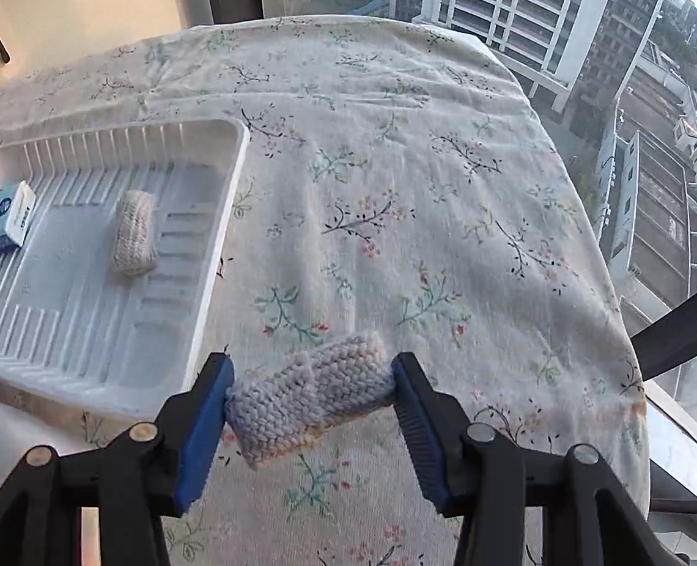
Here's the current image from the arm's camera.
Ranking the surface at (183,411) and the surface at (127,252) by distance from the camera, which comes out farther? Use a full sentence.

For the surface at (183,411) versus the surface at (127,252), the deeper object is the surface at (127,252).

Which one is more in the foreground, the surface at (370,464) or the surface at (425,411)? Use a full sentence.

Of the two, the surface at (370,464) and the surface at (425,411), the one nearest the camera is the surface at (425,411).

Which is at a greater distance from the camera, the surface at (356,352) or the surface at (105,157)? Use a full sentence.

Looking at the surface at (356,352) and the surface at (105,157), the one further back is the surface at (105,157).

